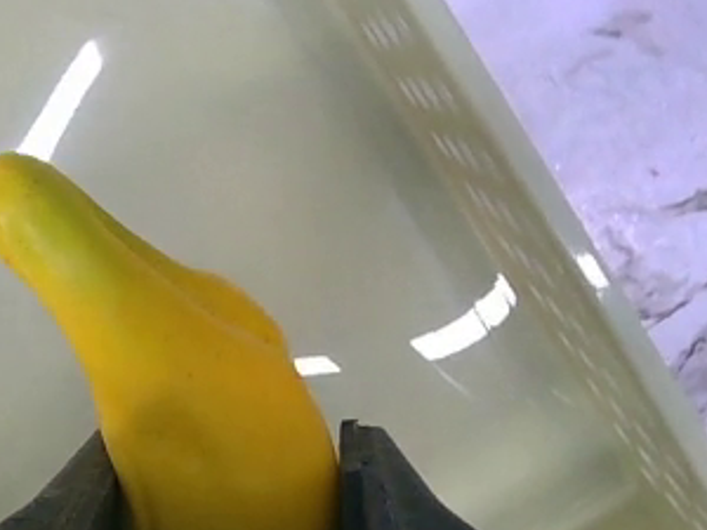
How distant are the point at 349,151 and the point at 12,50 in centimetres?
9.0

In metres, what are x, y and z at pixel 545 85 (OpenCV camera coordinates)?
(0.049, -0.045, 0.244)

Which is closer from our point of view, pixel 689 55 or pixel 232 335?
pixel 232 335

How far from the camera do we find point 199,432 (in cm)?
11.2

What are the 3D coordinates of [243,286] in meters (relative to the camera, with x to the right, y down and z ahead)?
(-0.030, 0.006, 0.249)

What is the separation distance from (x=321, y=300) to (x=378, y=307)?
15 mm

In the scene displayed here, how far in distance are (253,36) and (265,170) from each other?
34 mm

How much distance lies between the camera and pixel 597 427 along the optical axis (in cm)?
26.2

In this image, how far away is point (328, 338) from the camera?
9.98 inches

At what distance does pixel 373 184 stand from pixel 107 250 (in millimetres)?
133

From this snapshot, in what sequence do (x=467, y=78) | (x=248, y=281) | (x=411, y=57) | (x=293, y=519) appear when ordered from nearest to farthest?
(x=293, y=519), (x=467, y=78), (x=411, y=57), (x=248, y=281)

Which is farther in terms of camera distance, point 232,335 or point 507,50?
point 507,50

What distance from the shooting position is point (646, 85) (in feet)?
0.81

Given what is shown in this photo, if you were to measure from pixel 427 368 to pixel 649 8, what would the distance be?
0.355 feet

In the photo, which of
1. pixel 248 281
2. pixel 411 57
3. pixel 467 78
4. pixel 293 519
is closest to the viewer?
pixel 293 519

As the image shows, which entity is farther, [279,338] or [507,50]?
[507,50]

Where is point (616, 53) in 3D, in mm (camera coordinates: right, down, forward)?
(66, -53, 243)

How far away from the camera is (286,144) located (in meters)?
0.24

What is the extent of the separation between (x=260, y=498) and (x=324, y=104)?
0.14 metres

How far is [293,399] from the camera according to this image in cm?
12.2

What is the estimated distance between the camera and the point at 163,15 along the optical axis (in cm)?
23.3

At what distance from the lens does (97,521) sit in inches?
3.96

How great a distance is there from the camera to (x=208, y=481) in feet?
0.36
